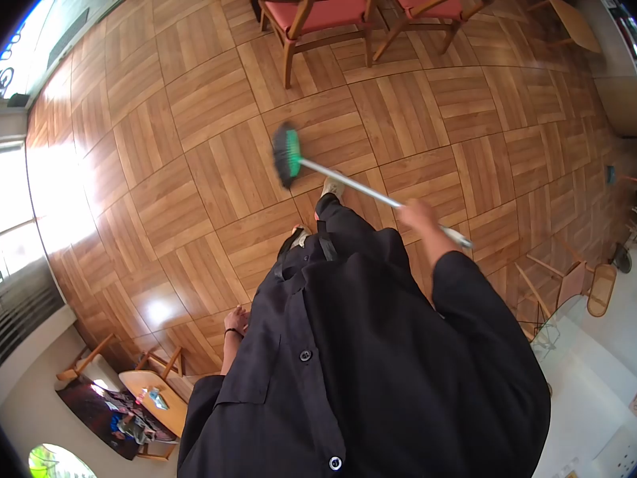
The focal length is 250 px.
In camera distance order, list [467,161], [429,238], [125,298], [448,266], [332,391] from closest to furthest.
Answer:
1. [332,391]
2. [448,266]
3. [429,238]
4. [467,161]
5. [125,298]

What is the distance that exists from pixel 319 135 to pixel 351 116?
0.22 metres

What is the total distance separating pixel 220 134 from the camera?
1217mm

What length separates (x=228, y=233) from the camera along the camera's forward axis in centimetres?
138.0

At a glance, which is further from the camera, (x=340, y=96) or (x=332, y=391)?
(x=340, y=96)

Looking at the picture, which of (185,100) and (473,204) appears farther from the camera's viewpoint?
(473,204)

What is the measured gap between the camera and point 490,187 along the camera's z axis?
53.91 inches

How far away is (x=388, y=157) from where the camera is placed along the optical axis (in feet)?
4.29

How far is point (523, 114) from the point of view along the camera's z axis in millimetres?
1232

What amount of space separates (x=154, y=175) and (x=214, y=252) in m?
0.64

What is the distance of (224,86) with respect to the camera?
111.5cm

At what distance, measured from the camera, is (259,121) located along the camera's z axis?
121.4 cm

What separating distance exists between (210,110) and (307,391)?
1418 millimetres

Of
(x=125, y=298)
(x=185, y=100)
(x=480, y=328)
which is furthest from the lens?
(x=125, y=298)

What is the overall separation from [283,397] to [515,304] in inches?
94.05

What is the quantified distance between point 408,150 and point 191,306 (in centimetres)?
173.4

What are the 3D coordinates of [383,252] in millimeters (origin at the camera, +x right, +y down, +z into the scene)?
(135, 28, 502)

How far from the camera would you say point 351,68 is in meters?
1.13

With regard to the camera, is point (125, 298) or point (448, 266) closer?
point (448, 266)

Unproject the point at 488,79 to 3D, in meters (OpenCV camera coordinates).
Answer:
(1.197, -1.161, 1.167)

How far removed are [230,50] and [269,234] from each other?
1.17 meters

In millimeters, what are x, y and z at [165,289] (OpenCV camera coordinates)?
(-1106, 356, 1496)

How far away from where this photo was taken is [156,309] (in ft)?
5.04
